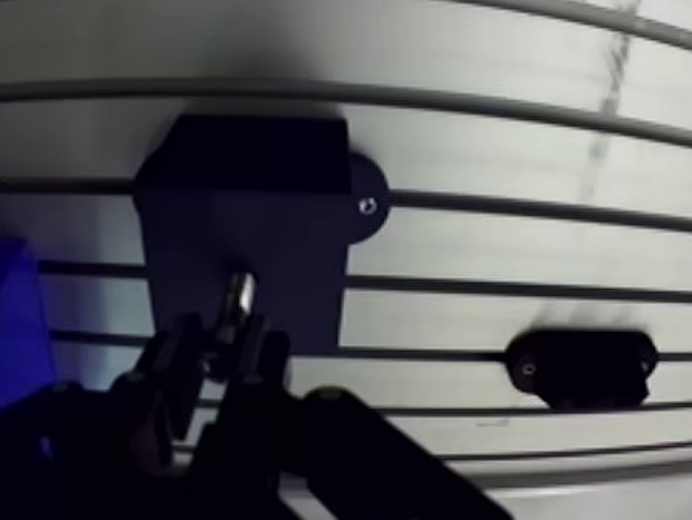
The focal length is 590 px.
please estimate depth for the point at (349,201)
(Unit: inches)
Roughly 7.8 in

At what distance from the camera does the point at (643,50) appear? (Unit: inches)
Roughly 9.3 in

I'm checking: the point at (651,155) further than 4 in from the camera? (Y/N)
Y

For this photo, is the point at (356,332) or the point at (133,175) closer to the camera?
The point at (133,175)

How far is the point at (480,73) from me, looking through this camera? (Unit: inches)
Roughly 9.6 in

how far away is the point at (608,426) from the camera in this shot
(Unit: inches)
Roughly 15.2 in

